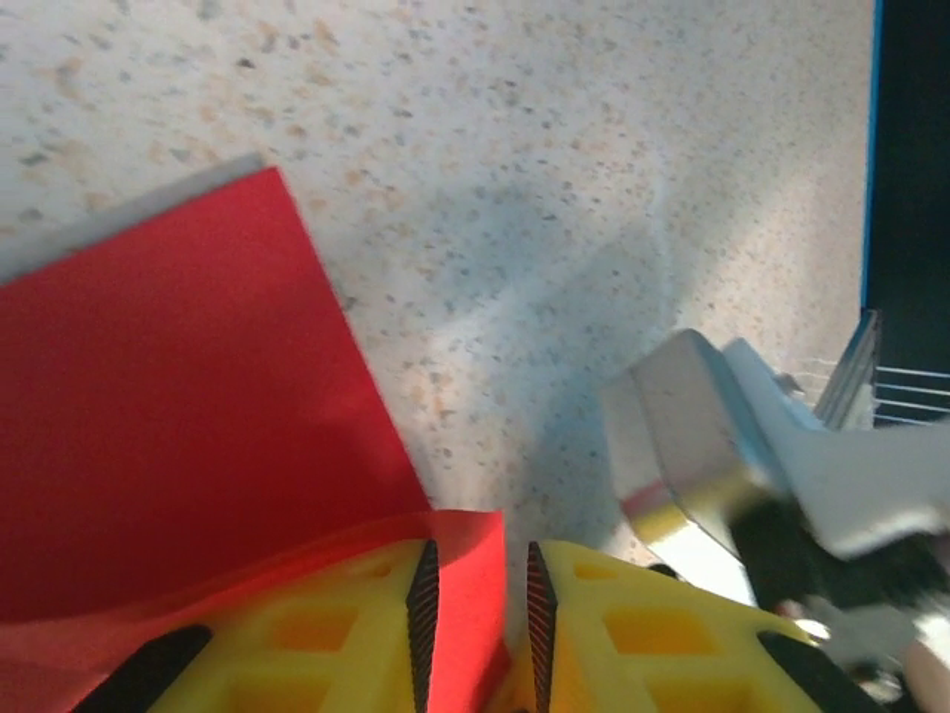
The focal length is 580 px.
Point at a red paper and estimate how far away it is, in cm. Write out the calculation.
Pixel: (196, 427)
Edge pixels: (109, 240), (218, 574)
Span in the image = √((218 − 109)² + (574 − 240)²) = 351 px
Real span ≈ 5.4 cm
Depth = focal length × real span ÷ span in the image = 580 × 5.4 ÷ 351 = 8.9 cm
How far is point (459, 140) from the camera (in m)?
0.12
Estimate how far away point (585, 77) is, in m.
0.15
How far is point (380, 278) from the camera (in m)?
0.11
